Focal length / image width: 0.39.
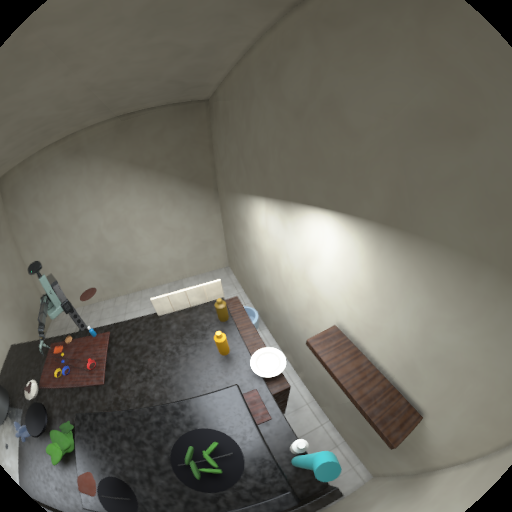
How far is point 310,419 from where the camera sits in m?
1.483

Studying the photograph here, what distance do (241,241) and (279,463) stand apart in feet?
8.087

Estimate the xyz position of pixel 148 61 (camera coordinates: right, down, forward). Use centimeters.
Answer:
(-89.0, -161.0, 89.8)

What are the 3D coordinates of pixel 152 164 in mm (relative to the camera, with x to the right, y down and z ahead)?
(-1645, -1454, 2638)

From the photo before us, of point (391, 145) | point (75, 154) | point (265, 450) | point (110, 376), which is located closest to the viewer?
point (391, 145)

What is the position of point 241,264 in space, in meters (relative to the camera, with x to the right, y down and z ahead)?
(-0.222, 0.130, 3.041)

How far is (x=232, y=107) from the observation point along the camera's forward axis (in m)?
1.721

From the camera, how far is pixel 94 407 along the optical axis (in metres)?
0.843

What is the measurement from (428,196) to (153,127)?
340.0 cm

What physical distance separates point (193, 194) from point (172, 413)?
3.080m

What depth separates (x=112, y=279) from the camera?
3134mm

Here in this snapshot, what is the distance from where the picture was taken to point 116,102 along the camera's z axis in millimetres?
1498

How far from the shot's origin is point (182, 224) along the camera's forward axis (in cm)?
330.7

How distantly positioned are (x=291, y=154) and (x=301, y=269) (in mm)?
788

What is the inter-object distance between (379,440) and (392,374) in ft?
2.375

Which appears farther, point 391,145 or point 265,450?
point 265,450

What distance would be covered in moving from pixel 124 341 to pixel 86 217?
2416 mm

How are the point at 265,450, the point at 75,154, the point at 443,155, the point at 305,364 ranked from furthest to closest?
the point at 75,154 > the point at 305,364 > the point at 265,450 > the point at 443,155

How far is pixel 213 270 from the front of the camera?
398.1 centimetres

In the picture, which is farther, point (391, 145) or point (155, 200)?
point (155, 200)

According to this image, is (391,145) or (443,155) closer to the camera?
(443,155)

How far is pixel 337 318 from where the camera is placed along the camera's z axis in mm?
1114

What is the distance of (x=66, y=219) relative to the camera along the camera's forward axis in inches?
90.11
